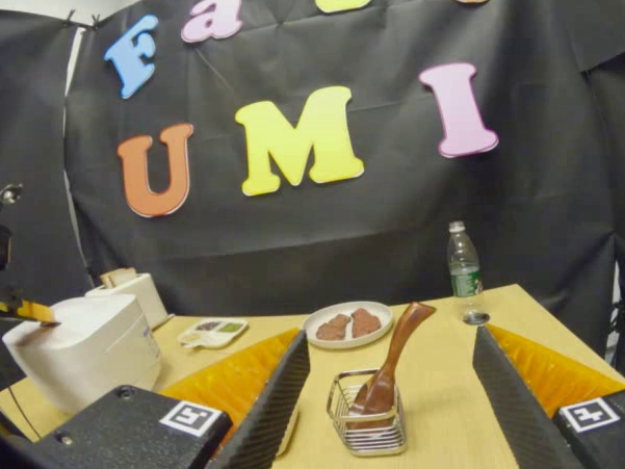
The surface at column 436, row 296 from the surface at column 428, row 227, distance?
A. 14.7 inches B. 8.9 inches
B.
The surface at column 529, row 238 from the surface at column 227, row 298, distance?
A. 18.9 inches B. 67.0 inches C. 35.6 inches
C.
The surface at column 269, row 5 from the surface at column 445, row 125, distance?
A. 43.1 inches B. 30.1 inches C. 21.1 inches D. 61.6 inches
B.
